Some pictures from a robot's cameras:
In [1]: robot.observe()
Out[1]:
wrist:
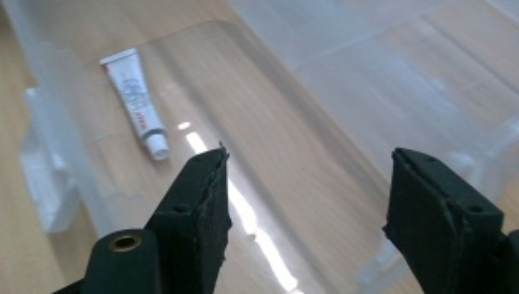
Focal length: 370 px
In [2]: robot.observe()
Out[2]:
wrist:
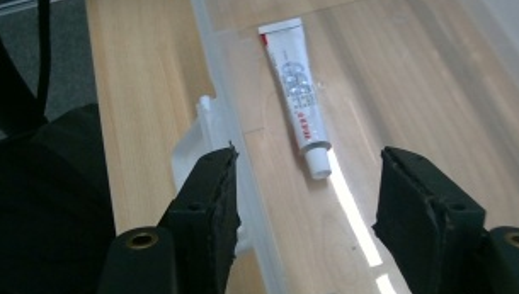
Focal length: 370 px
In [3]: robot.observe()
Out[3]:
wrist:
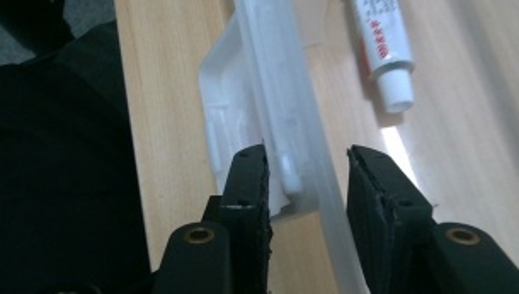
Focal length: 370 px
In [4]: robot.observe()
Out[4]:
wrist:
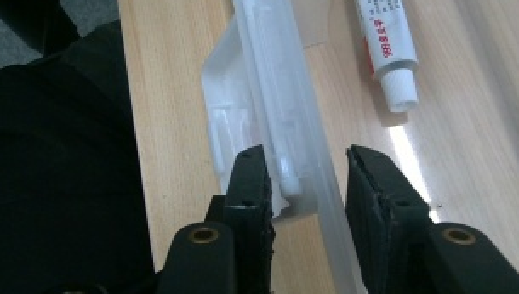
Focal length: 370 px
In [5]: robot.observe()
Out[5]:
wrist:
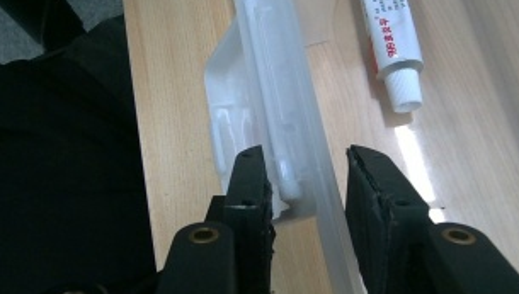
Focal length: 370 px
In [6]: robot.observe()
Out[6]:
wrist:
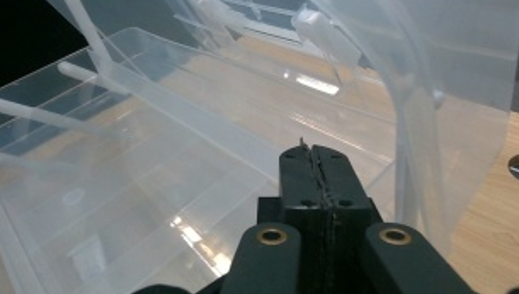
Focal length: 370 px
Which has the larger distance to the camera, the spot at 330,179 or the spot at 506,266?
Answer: The spot at 506,266
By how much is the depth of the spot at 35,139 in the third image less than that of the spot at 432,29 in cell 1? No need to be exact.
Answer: 19 cm
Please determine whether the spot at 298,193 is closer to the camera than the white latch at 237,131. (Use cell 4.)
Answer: Yes
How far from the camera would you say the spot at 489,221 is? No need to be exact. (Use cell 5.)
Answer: 16 cm
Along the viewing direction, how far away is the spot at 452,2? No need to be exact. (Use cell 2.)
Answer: 30 cm
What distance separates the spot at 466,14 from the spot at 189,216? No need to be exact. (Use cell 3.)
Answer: 18 cm
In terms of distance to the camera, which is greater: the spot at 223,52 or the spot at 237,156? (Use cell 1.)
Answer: The spot at 223,52
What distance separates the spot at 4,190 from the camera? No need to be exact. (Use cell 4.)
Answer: 20 cm
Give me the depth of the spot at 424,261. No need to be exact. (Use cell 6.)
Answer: 6 cm
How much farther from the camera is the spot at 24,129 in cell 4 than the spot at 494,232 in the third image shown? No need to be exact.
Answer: 6 cm
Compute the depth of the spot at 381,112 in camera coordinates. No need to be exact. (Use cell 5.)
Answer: 18 cm
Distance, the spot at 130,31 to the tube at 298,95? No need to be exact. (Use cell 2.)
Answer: 16 cm
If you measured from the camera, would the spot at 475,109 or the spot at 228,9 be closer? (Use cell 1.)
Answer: The spot at 475,109
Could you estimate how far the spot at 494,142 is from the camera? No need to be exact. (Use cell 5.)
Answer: 17 cm
